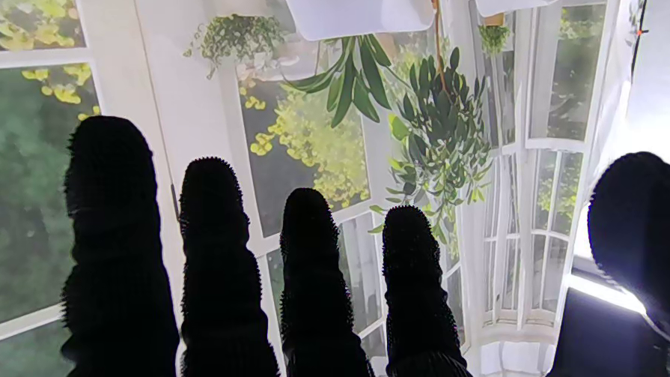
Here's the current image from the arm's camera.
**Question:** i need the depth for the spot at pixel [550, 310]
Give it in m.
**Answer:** Roughly 1.089 m from the viewpoint.

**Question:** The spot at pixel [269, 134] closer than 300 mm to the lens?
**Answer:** no

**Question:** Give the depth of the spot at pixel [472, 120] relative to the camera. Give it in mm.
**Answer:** The depth is 810 mm.

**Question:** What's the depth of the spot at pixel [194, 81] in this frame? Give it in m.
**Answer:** Estimated at 0.399 m.

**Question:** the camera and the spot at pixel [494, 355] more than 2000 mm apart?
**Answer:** no

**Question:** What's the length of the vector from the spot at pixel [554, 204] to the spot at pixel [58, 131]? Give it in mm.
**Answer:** Around 1060 mm, point to point.

